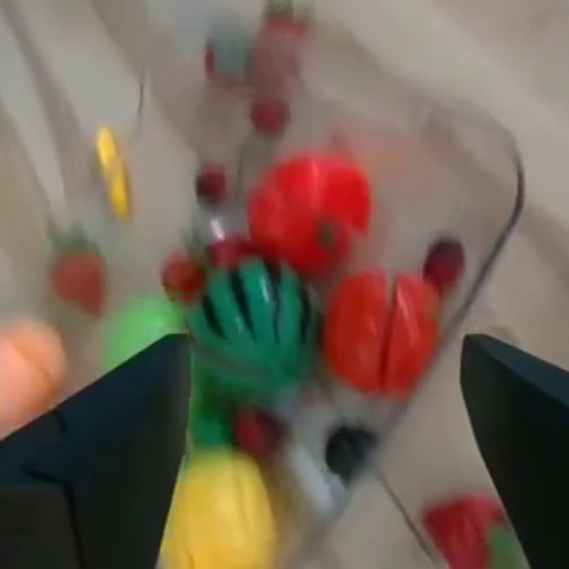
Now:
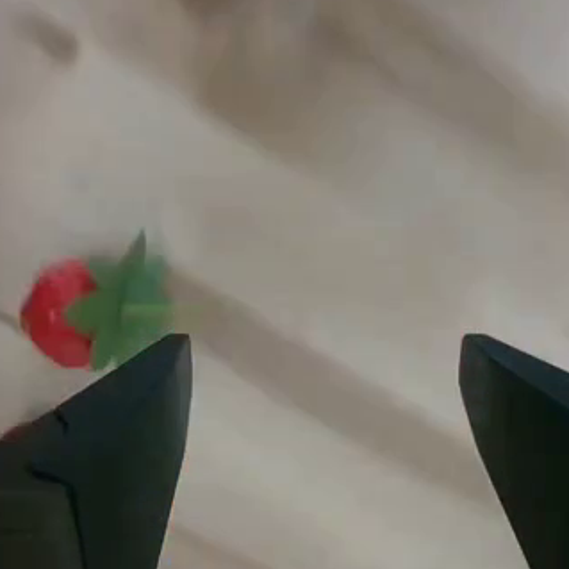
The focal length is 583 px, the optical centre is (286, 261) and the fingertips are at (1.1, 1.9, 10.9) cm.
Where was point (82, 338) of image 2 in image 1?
[482, 554]
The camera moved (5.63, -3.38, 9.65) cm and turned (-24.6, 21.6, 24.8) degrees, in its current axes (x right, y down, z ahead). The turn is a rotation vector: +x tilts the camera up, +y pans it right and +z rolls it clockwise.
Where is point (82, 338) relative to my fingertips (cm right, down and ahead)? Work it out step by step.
Same point in image 1: (482, 554)
Lens distortion: small
Corrected for the turn = (482, 554) rotated by (24.6, -21.6, -24.8) degrees = (291, 230)
Disparity in x = 291 − 82 = 209 px
Pixels from centre = 291 − 286 = 5 px
Depth = (focal length × move right − pixels from centre × move ahead) ÷ disparity = (583 × 5.63 − 5 × 9.65) ÷ 209 = (3282.29 − 48.25) ÷ 209 = 3234.04 ÷ 209 = 15.5 cm
Right of the camera = (x − centre x) × depth ÷ focal length = (82 − 286) × 15.5 ÷ 583 = -5.4 cm
Down from the camera = (y − centre y) × depth ÷ focal length = (338 − 261) × 15.5 ÷ 583 = 2.0 cm
Offset = (right, down, depth) − fingertips = (-5.4, 2.0, 15.5) − (1.1, 1.9, 10.9) = (-6.5, 0.1, 4.6) cm
Would the fingertips close on that exact spot? no
